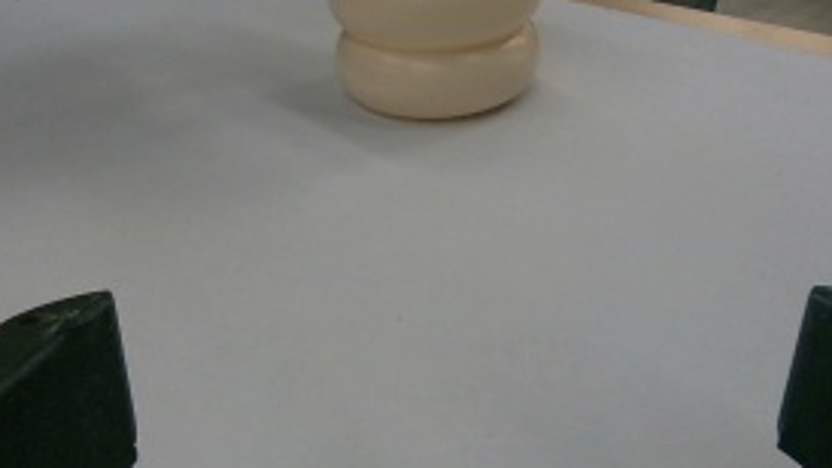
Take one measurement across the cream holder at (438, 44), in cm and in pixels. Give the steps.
Actual size ≈ 9.2 cm
Edges: (341, 39), (535, 39)
Size in pixels = 535 − 341 = 194 px
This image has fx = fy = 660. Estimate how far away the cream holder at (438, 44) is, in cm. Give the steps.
Distance from the camera = focal length × actual size / size in pixels = 660 × 9.2 / 194 = 31.3 cm
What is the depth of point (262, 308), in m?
0.216
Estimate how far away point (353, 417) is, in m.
0.179
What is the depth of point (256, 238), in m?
0.248
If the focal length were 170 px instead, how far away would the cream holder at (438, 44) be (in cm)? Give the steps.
Distance from the camera = focal length × actual size / size in pixels = 170 × 9.2 / 194 = 8.1 cm
